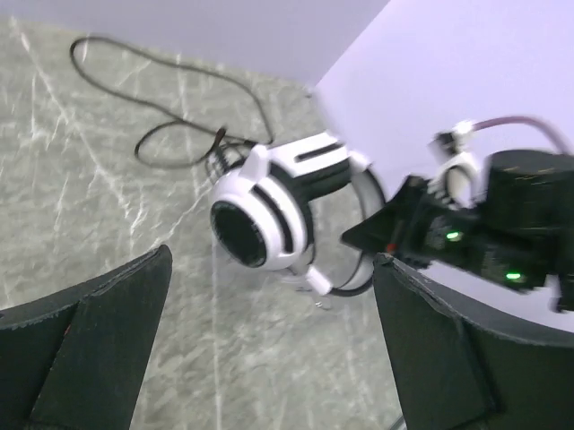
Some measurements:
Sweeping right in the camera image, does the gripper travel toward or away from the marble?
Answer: Away from
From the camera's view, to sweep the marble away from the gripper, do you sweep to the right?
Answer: No
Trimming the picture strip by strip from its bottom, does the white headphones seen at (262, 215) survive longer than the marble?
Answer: Yes
